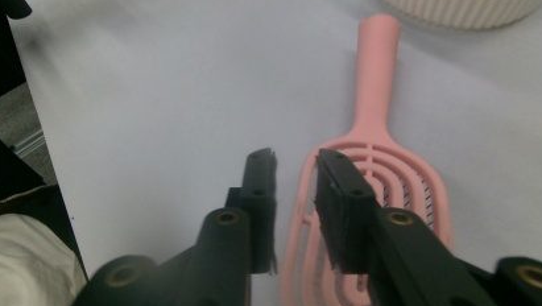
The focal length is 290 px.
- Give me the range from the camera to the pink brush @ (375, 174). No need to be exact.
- 16 centimetres
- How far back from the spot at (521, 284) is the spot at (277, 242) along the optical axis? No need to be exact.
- 12 centimetres
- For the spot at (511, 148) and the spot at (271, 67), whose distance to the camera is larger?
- The spot at (271, 67)
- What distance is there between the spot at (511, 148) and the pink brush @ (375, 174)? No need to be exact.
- 10 centimetres
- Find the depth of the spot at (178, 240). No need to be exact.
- 19 centimetres
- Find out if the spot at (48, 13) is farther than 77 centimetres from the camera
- No
